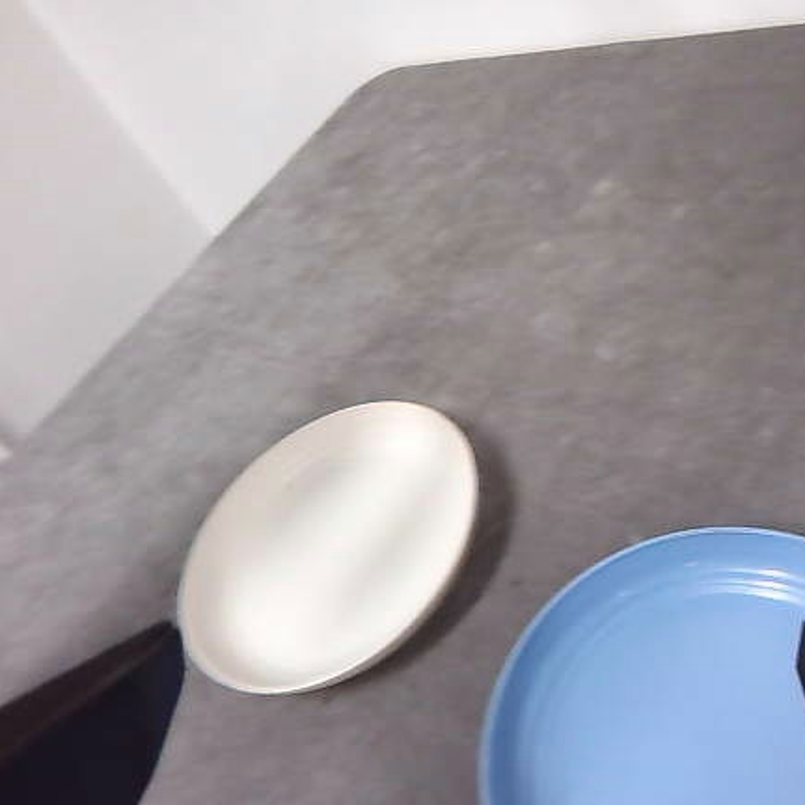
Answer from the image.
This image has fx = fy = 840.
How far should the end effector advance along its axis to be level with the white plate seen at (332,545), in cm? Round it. 36 centimeters.
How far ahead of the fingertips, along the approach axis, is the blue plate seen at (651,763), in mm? Still 179 millimeters.
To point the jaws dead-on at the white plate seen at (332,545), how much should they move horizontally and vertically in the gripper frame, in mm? The gripper should go 98 millimeters left and 174 millimeters down.
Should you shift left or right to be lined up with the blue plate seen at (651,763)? From what I can see, right.
